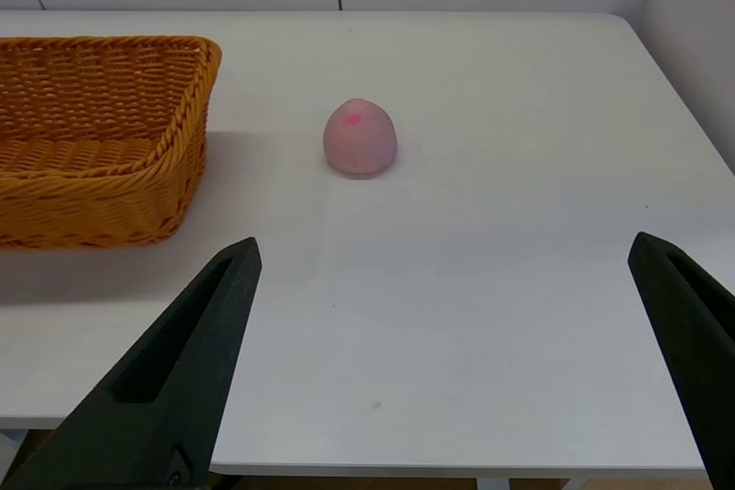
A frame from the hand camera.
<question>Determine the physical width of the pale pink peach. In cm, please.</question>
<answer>6.2</answer>
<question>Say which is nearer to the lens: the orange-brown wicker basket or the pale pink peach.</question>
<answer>pale pink peach</answer>
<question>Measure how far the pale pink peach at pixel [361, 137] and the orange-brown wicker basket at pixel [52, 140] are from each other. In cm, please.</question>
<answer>29.4</answer>
